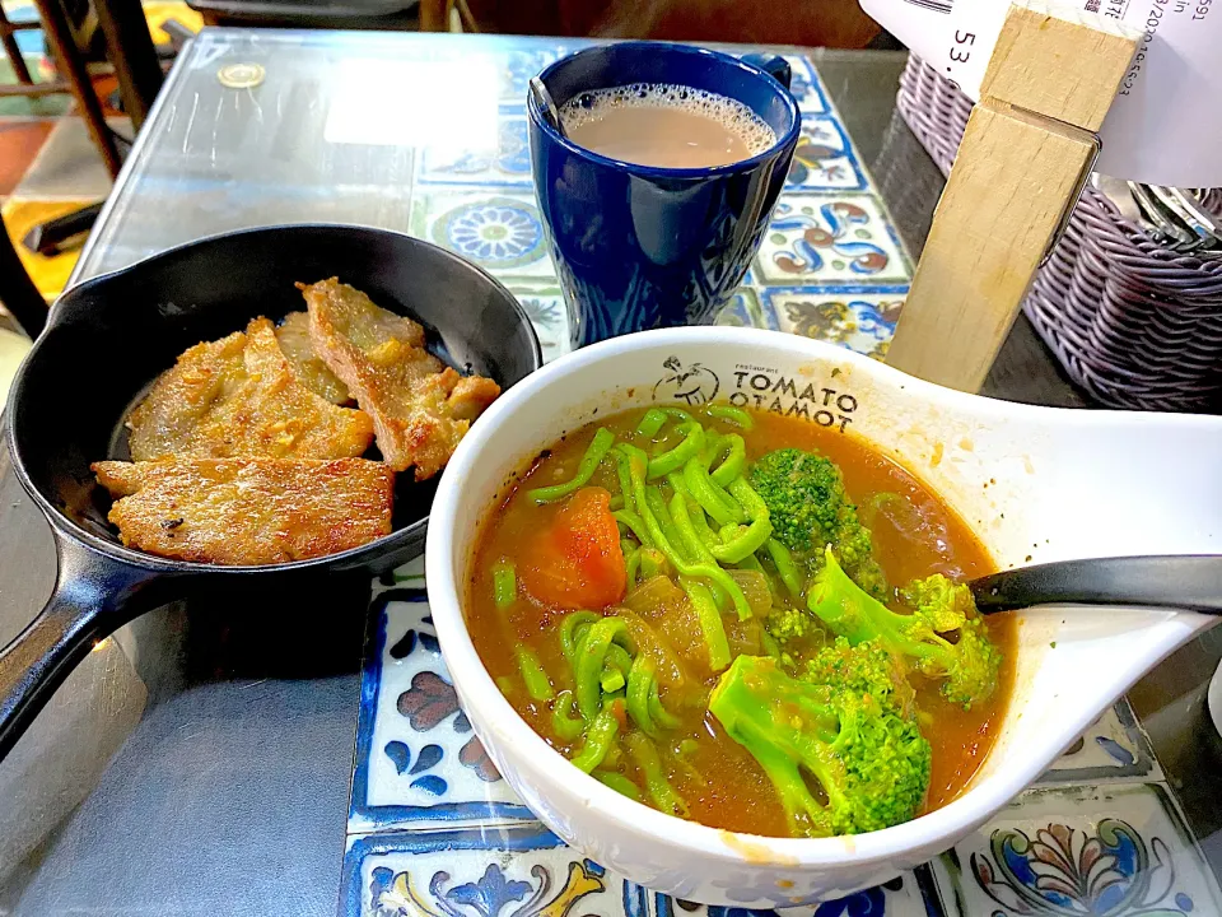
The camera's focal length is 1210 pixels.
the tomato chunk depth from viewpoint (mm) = 336
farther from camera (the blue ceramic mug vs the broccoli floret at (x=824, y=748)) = blue ceramic mug
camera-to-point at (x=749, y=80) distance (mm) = 443
